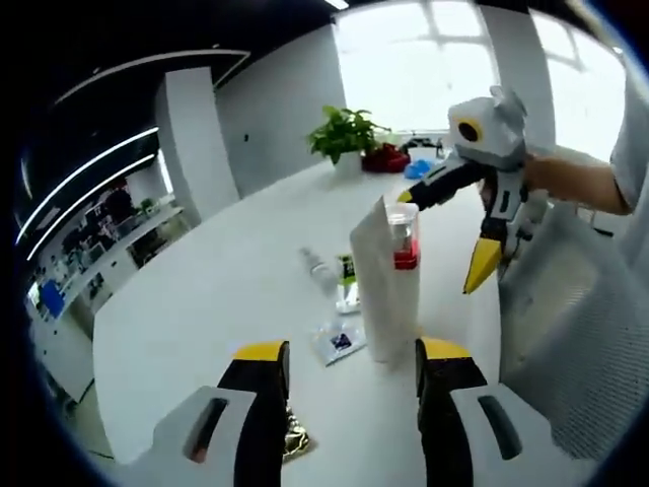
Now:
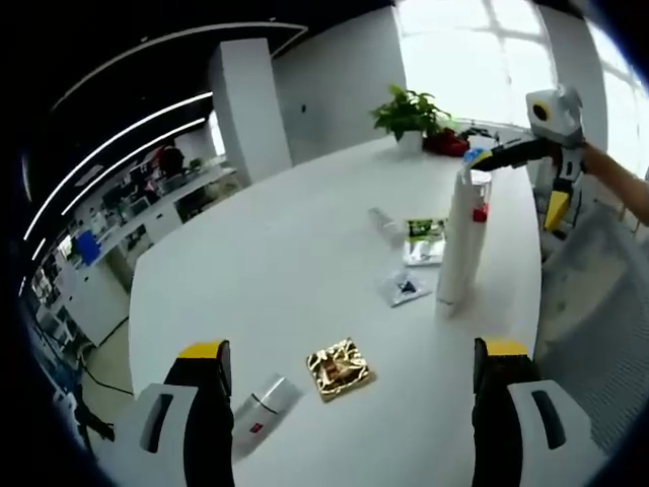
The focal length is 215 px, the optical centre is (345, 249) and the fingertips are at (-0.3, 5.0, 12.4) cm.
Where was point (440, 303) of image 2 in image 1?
[375, 362]
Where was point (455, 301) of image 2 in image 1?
[391, 357]
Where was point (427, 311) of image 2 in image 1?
[364, 366]
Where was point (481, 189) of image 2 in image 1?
[406, 228]
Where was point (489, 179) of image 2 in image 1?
[414, 215]
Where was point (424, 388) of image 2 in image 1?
[369, 451]
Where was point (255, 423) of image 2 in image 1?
out of view
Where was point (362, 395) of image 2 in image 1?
[306, 462]
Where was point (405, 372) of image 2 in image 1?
[346, 437]
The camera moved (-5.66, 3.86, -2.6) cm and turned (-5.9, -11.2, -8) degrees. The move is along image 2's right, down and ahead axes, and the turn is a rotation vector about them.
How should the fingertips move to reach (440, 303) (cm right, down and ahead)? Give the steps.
Match in image 1: (375, 362)
Lens distortion: too large to triangulate
Estimated depth ≈ 23.2 cm
Right of the camera ≈ 11.3 cm
Down from the camera ≈ 6.4 cm
Offset = (right, down, depth) - fingertips = (11.3, 6.4, 23.2) - (-0.3, 5.0, 12.4) = (11.6, 1.4, 10.8) cm
Would closing now pinch that exact spot? no
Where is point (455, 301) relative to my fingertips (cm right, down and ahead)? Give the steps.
Match in image 1: (391, 357)
Lens distortion: too large to triangulate
Estimated depth ≈ 22.1 cm
Right of the camera ≈ 12.8 cm
Down from the camera ≈ 6.0 cm
Offset = (right, down, depth) - fingertips = (12.8, 6.0, 22.1) - (-0.3, 5.0, 12.4) = (13.1, 1.0, 9.7) cm
Would closing now pinch that exact spot? no
